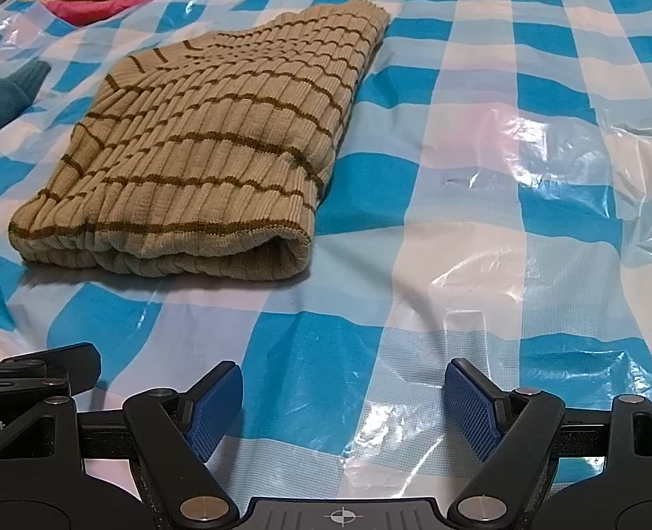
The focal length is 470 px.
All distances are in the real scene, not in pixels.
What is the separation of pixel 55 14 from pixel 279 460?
0.897 meters

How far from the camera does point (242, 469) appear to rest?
15.4cm

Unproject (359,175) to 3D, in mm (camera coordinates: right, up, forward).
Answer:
(18, 48, 252)

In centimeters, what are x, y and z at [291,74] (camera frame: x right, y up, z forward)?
(-2.1, 11.0, 25.9)

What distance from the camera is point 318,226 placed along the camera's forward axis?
23.3cm

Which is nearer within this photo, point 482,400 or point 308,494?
point 482,400

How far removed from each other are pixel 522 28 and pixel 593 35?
0.219ft

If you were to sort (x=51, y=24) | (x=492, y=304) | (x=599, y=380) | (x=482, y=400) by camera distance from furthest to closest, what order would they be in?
(x=51, y=24), (x=492, y=304), (x=599, y=380), (x=482, y=400)

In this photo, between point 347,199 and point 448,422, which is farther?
point 347,199

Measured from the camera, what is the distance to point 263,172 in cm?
22.3

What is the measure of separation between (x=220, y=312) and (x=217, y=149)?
0.080 meters

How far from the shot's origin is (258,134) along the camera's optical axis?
9.06 inches

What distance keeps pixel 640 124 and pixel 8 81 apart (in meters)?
0.626

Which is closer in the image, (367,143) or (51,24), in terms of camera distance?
(367,143)

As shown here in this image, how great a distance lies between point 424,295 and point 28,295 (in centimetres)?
21.9

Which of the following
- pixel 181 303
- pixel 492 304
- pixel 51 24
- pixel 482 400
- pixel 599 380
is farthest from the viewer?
pixel 51 24

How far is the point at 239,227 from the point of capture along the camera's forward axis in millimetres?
202

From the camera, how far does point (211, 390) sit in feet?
0.366

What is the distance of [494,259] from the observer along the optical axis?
193 millimetres

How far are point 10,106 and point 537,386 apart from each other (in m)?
0.576

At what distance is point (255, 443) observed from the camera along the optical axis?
0.161m

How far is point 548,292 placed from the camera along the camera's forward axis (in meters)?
0.177

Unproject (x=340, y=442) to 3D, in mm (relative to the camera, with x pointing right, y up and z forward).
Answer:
(5, -61, 155)
